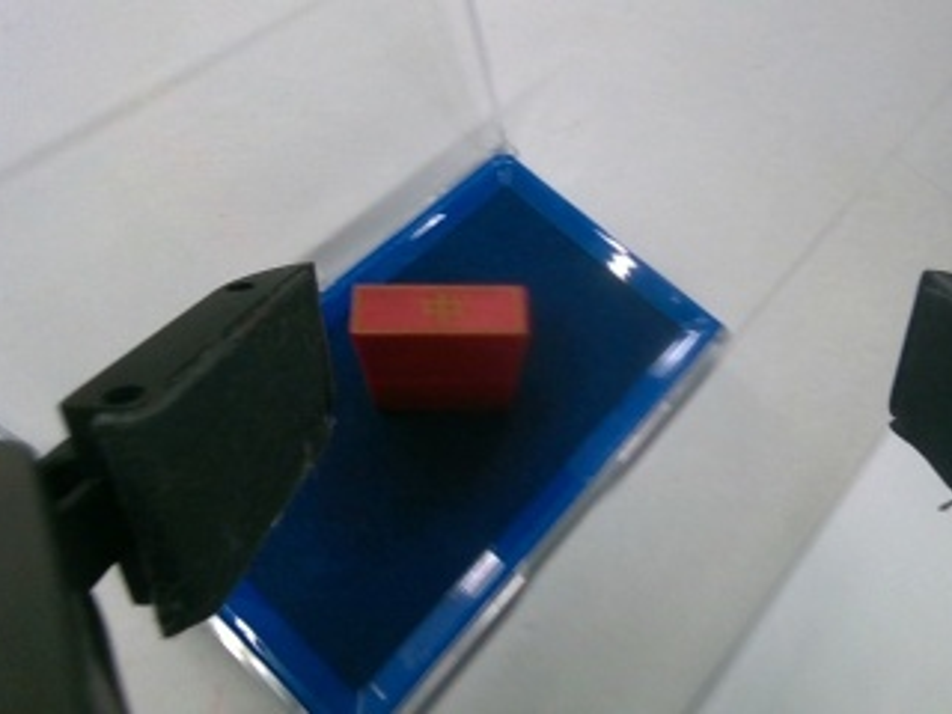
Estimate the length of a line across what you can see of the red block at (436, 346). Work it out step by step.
Physical size ≈ 3.2 cm
Edges: (355, 346), (528, 346)
Size in the image = 528 - 355 = 173 px
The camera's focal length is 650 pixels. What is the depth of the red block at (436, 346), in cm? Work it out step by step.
Distance from the camera = focal length * physical size / size in the image = 650 * 3.2 / 173 = 12.0 cm
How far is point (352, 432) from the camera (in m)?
0.15
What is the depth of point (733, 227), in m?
0.21
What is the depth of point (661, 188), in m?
0.21
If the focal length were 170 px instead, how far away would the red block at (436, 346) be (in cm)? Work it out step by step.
Distance from the camera = focal length * physical size / size in the image = 170 * 3.2 / 173 = 3.1 cm
